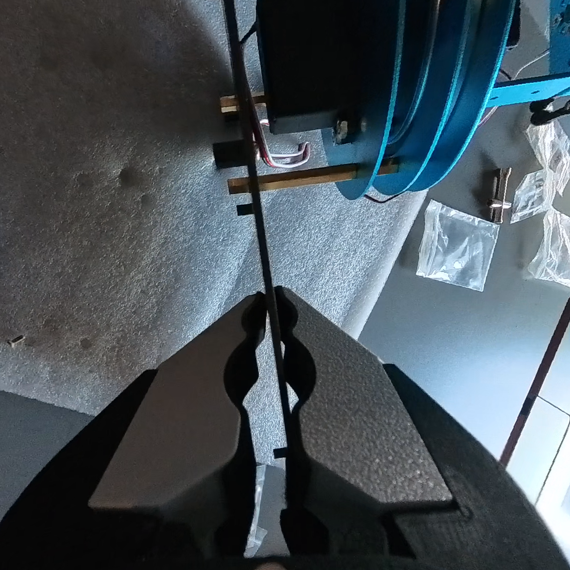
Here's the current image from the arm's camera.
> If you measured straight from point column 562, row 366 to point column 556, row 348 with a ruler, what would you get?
2.9 centimetres
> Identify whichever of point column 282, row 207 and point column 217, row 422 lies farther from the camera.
point column 282, row 207
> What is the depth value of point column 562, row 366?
43.3 centimetres
